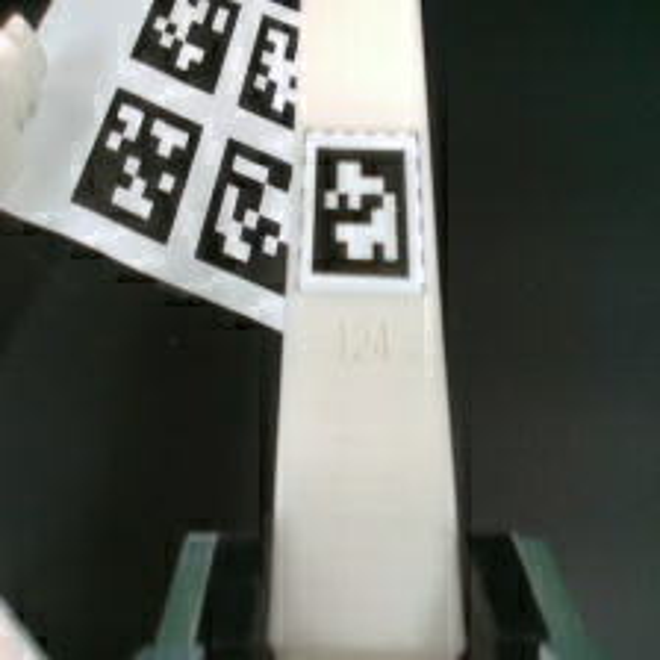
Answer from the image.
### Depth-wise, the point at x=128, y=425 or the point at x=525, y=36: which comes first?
the point at x=128, y=425

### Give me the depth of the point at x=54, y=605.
16.9 centimeters

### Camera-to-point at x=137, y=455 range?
19.0 centimeters

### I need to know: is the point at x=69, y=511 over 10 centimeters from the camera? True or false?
true

